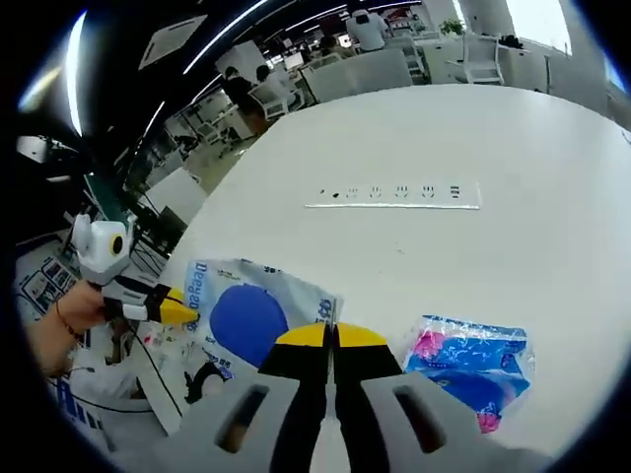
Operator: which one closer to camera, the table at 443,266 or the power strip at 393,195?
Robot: I'd say the table.
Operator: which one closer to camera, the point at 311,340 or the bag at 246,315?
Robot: I'd say the point at 311,340.
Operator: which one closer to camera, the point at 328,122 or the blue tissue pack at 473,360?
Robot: I'd say the blue tissue pack at 473,360.
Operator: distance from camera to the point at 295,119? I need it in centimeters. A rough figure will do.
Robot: I'd estimate 77 cm.
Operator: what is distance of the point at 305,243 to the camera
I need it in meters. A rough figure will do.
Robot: 0.32 m from the camera.
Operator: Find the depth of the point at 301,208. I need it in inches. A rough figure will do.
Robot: I'd say 15 in.
